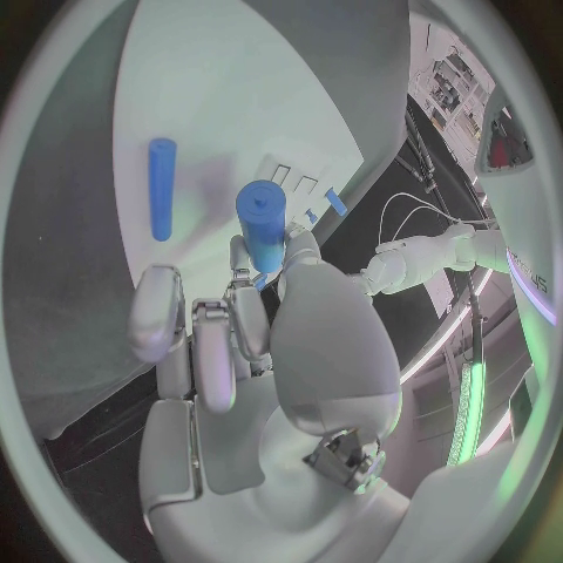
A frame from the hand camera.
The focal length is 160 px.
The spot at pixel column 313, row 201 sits 24.5 cm from the camera.
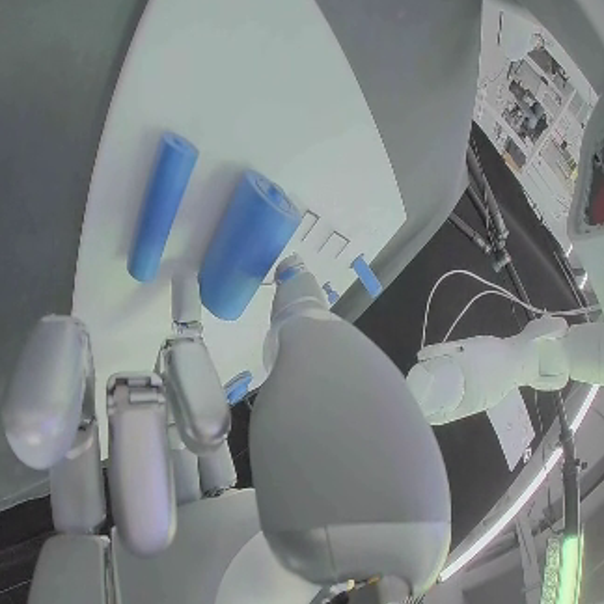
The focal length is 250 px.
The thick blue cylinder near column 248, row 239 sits 10.9 cm from the camera.
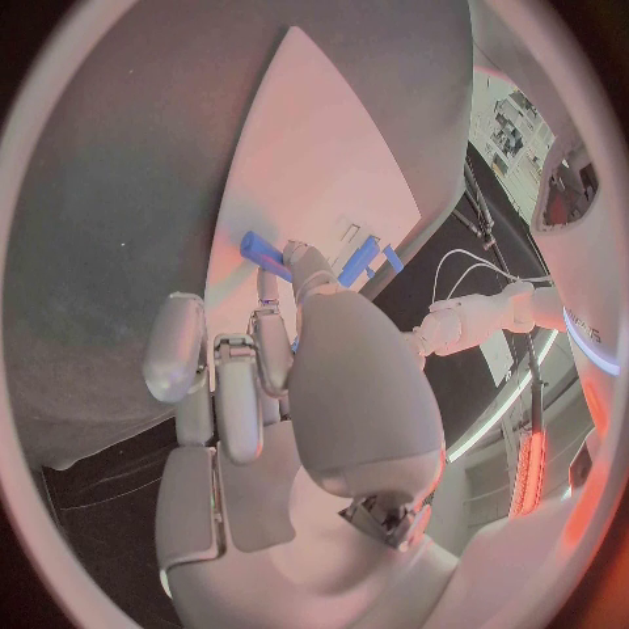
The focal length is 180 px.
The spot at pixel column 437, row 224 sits 51.8 cm from the camera.
